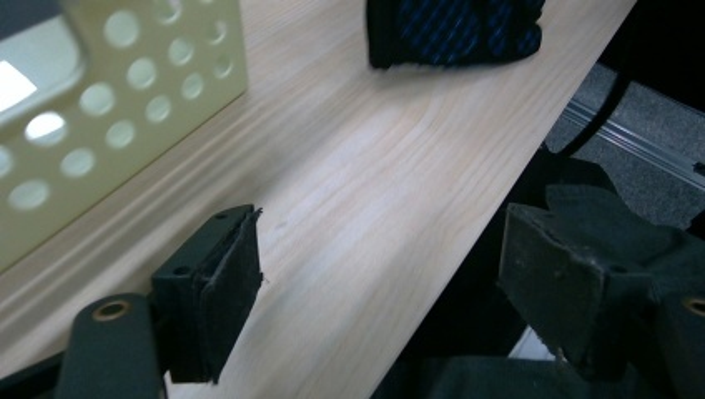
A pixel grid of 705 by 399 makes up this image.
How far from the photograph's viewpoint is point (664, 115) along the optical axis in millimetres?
1288

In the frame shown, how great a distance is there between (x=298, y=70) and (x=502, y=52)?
0.10 metres

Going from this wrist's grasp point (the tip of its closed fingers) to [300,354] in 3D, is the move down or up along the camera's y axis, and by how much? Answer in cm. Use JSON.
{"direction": "down", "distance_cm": 4.0}

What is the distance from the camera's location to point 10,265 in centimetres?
11.1

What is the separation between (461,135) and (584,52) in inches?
4.31

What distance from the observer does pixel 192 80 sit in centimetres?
12.8

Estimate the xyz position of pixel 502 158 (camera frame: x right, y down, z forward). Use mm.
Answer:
(66, -18, 159)

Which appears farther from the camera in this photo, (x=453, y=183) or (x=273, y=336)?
(x=453, y=183)

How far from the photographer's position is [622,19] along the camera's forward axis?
0.745 ft

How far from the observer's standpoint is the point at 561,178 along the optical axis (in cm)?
26.4

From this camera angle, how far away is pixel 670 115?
1.29m

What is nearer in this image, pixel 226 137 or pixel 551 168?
pixel 226 137

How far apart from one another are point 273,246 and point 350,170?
0.04 metres

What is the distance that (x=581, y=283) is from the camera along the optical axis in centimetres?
6.7

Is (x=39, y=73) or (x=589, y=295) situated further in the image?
(x=39, y=73)

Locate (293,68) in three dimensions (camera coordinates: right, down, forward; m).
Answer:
(-0.029, -0.063, 0.174)

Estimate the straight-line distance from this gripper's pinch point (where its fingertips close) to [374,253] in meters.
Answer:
0.02

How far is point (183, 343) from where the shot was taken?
0.212ft

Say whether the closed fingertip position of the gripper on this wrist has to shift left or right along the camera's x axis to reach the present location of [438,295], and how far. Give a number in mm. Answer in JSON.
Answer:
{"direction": "right", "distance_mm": 20}

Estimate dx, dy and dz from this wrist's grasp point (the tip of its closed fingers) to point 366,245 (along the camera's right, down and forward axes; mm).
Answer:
(-5, 9, 17)

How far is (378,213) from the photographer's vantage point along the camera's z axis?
0.14 meters

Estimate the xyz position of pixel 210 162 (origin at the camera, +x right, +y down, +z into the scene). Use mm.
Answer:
(-56, -15, 142)

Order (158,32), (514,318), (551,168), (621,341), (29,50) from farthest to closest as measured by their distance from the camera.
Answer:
1. (551,168)
2. (514,318)
3. (29,50)
4. (158,32)
5. (621,341)

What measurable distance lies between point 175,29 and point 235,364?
103 mm

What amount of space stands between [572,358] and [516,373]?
0.14m

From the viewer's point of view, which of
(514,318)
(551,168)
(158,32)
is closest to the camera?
(158,32)

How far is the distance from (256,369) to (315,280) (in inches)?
1.27
